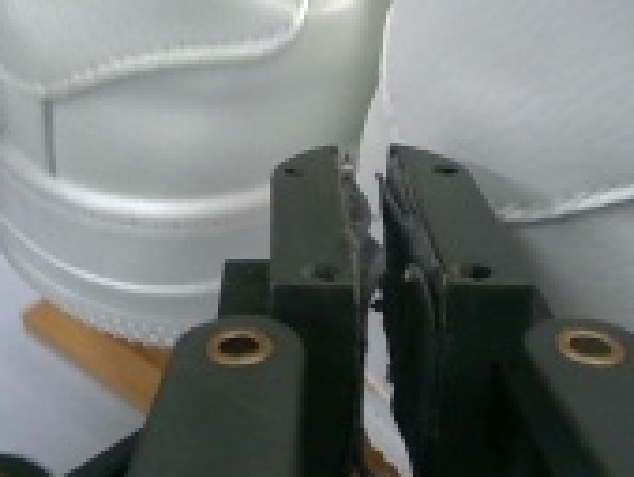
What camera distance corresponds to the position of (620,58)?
10.6 centimetres

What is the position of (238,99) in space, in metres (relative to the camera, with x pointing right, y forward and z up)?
(-0.015, 0.150, 0.026)

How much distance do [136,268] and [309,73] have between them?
0.05 meters

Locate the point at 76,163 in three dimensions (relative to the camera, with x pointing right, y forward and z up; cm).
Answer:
(-4.7, 15.7, 1.5)

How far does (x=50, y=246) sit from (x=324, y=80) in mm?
67

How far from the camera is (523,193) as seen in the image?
10.6 centimetres

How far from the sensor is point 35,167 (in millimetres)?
161

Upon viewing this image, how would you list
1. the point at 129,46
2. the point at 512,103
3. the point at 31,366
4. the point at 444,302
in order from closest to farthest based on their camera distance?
the point at 444,302 → the point at 512,103 → the point at 129,46 → the point at 31,366

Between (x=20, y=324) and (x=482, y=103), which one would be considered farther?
(x=20, y=324)

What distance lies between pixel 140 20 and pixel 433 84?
5.6cm

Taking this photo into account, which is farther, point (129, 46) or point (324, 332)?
point (129, 46)

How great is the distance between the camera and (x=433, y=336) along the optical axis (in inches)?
3.07

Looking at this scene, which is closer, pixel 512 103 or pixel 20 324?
pixel 512 103

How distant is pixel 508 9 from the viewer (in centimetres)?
11.9

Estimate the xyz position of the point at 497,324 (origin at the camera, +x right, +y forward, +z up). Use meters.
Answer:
(0.016, 0.076, -0.008)

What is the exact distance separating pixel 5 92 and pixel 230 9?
50mm

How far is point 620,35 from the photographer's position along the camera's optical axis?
97 mm

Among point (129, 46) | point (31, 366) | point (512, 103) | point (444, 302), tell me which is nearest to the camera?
point (444, 302)

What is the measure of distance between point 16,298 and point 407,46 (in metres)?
0.38

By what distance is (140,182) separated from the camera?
0.16 m

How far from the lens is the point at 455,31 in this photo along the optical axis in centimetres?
11.7

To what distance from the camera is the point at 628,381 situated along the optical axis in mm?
64
